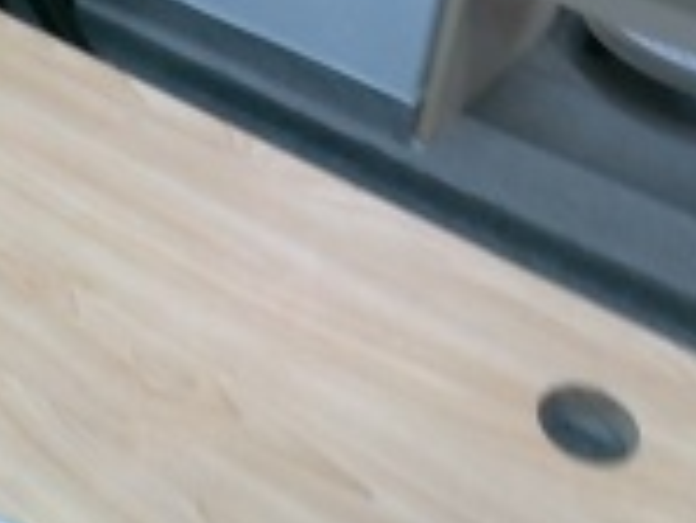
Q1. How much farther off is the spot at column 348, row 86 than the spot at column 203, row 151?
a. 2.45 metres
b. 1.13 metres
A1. b

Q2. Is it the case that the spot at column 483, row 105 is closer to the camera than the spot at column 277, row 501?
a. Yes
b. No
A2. b

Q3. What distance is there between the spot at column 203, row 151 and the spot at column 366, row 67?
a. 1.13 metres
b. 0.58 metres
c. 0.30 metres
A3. a

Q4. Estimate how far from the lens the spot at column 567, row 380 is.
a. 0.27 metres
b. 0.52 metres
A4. b

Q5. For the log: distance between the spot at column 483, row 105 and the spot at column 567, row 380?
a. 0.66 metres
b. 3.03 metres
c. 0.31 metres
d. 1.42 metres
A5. d

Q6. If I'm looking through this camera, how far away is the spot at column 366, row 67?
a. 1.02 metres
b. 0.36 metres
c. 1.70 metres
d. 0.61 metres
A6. c

